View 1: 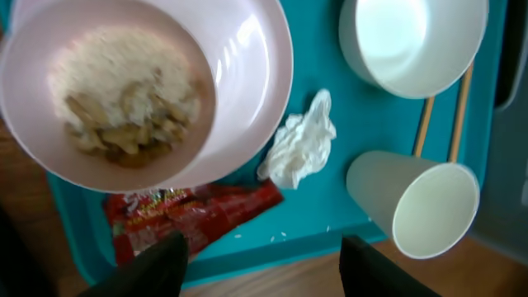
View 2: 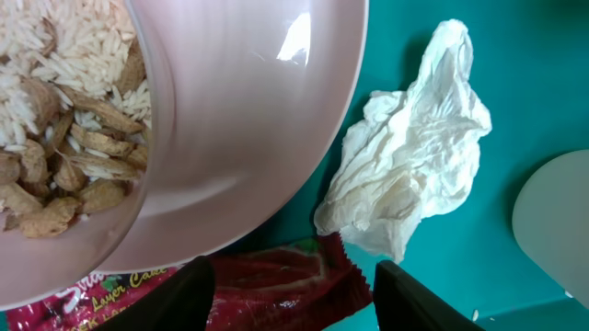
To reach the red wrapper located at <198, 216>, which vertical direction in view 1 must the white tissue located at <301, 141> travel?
down
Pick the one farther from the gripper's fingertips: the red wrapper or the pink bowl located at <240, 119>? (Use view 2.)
the pink bowl
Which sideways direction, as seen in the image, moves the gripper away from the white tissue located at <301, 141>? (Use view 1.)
left
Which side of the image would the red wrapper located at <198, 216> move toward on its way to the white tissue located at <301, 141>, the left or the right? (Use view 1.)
right
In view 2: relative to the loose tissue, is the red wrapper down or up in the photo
down
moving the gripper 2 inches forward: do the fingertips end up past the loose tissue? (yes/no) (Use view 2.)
yes
